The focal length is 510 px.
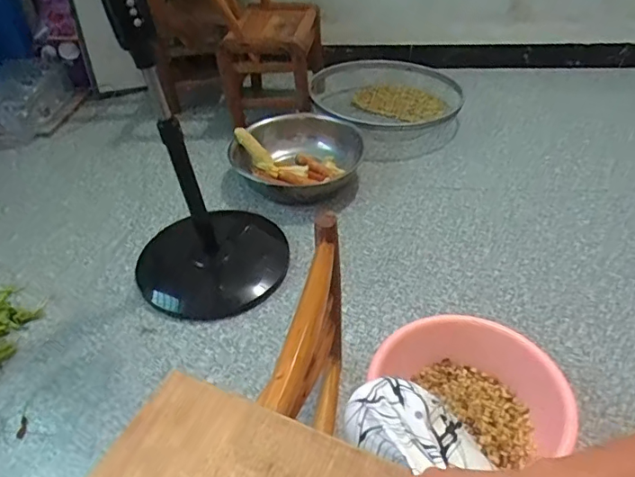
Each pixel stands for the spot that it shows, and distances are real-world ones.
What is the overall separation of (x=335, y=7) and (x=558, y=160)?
0.92 metres

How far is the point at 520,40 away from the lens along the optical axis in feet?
6.02

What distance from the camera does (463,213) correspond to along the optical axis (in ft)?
4.32

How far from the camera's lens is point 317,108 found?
1.54 m

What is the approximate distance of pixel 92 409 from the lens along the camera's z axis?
0.94 meters

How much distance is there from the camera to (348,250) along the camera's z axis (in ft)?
4.00

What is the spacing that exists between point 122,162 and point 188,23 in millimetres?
539

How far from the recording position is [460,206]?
1332 mm

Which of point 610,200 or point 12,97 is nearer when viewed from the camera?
point 610,200

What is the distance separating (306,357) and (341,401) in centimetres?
37.9

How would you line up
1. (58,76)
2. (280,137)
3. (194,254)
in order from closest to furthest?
(194,254) < (280,137) < (58,76)

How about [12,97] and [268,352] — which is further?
[12,97]

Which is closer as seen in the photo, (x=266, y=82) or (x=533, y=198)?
(x=533, y=198)

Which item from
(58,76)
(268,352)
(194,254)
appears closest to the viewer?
(268,352)

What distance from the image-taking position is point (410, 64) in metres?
1.74

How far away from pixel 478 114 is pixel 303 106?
577 millimetres

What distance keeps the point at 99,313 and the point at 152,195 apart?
41.3cm

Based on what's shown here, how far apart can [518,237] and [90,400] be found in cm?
101.2

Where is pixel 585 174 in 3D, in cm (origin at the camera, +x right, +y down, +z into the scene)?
(76.8, -18.5, 146.1)

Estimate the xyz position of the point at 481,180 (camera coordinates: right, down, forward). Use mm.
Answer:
(451, -159, 1397)

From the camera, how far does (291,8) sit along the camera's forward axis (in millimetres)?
1508

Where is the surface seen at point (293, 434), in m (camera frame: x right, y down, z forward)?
(-0.022, 0.184, 0.480)

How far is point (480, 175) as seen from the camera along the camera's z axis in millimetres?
1423
